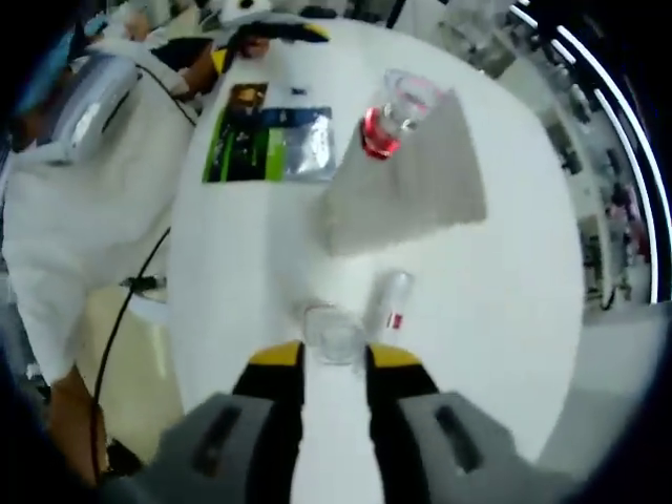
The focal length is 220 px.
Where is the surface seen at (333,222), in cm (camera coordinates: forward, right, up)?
(22.3, -0.1, 2.7)

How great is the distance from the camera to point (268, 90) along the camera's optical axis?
10.03 inches

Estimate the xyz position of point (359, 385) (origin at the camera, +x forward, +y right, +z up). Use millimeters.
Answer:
(213, 29, -155)

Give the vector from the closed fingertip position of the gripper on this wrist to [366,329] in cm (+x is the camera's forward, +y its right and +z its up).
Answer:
(9.3, 2.4, -3.0)

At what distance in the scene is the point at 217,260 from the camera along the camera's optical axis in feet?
0.682

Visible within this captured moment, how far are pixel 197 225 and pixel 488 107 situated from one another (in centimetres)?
69.1

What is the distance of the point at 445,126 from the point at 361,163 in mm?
75

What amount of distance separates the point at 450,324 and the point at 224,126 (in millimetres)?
398

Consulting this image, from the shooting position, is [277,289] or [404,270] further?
[404,270]

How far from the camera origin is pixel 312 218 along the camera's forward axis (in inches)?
9.31

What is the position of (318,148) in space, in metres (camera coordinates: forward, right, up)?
(0.250, -0.019, 0.123)

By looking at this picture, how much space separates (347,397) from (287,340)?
97 mm

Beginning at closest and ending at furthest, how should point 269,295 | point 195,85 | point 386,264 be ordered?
point 269,295, point 386,264, point 195,85

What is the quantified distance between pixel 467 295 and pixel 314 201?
0.791ft

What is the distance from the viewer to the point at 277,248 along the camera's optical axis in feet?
0.734

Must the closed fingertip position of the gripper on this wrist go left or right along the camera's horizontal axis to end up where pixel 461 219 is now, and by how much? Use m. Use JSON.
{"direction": "right", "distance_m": 0.030}

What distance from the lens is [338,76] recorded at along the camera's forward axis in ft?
0.940

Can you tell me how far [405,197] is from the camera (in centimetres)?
9.2

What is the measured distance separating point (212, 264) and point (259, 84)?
27.3 cm

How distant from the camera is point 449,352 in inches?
9.55

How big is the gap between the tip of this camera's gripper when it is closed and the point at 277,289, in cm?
11.3

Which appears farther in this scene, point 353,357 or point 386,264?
point 386,264

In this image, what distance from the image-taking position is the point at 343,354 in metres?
0.105

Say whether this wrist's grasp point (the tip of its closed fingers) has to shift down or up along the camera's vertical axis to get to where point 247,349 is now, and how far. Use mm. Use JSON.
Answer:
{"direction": "down", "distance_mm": 48}

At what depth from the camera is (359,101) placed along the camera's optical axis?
282 mm

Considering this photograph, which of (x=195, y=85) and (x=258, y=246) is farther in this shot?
(x=195, y=85)

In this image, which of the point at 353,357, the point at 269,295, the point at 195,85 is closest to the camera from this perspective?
the point at 353,357
